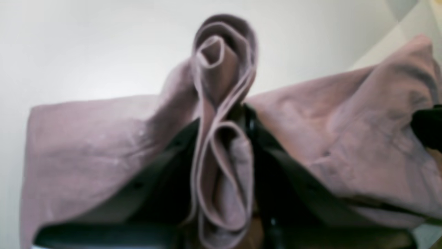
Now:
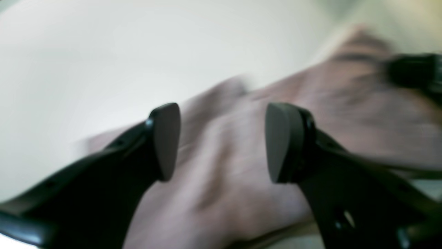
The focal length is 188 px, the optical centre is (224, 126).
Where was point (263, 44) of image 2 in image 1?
[290, 26]
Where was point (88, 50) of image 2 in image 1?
out of view
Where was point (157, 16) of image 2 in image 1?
out of view
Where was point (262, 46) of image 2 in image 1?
[289, 29]
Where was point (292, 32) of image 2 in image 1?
[327, 19]
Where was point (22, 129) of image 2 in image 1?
out of view
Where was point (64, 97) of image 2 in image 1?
[10, 45]
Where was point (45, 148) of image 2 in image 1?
out of view
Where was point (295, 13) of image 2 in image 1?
out of view
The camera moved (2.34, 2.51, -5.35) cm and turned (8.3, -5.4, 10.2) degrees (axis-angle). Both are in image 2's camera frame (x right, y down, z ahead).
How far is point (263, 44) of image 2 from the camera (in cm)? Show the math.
In image 1: (290, 26)
Lens distortion: small
With the camera's turn undone = (290, 26) rotated by (-8.3, 5.4, -10.2) degrees = (289, 45)
Disparity in x = 289 - 263 = 26 px
Pixels from centre = 289 - 224 = 65 px
Depth = (focal length · move right - pixels from centre · move ahead) / disparity = (188 · 2.34 - 65 · (-5.35)) / 26 = (439.92 - (-347.75)) / 26 = 787.67 / 26 = 30.3 cm
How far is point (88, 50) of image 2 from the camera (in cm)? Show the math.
In image 1: out of view, so can't triangulate
Estimated depth ≈ 29.1 cm
